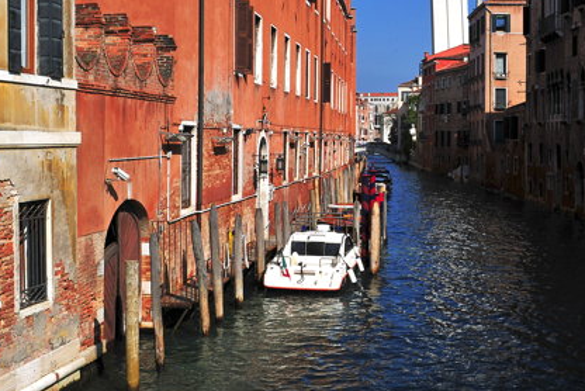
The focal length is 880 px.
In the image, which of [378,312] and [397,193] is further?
[397,193]

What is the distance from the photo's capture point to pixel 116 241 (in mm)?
12831

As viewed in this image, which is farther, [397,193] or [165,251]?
[397,193]

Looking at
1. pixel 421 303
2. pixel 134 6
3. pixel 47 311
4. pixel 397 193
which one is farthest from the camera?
pixel 397 193

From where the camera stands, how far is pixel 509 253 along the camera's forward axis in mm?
25105

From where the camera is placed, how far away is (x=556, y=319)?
16.4m

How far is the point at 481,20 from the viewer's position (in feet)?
177

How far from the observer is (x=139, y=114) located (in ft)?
41.6

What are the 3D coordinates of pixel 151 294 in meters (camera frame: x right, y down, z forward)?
(-2.07, 1.45, 13.28)

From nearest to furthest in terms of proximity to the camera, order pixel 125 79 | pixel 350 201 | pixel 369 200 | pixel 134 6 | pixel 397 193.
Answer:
pixel 125 79 < pixel 134 6 < pixel 369 200 < pixel 350 201 < pixel 397 193

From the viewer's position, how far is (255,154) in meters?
20.8

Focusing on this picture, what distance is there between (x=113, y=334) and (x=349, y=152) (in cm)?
3641

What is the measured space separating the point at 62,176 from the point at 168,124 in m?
3.86

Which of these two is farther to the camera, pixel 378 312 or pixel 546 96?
pixel 546 96

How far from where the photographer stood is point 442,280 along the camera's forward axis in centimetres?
2102

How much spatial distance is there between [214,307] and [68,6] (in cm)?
666

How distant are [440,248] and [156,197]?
48.7ft

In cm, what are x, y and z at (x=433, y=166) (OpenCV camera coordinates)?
(1223, -249, 7548)

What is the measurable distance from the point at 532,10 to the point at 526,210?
10088 millimetres

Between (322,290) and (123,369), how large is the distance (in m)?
6.72

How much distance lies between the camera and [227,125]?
17.9 meters

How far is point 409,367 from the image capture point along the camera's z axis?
43.9 ft

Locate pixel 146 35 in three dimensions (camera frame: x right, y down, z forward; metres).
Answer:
(-2.15, -2.37, 13.13)
